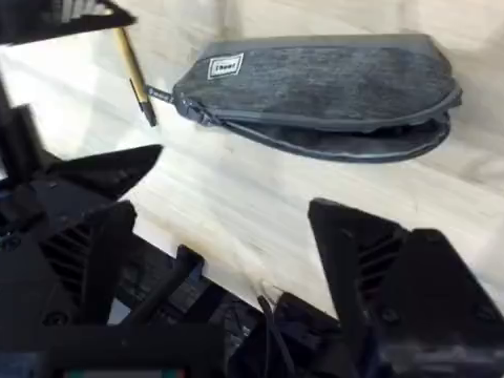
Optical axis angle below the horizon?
48 deg
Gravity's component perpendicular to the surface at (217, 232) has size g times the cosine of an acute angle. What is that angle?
0 deg
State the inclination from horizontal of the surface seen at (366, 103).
55 deg
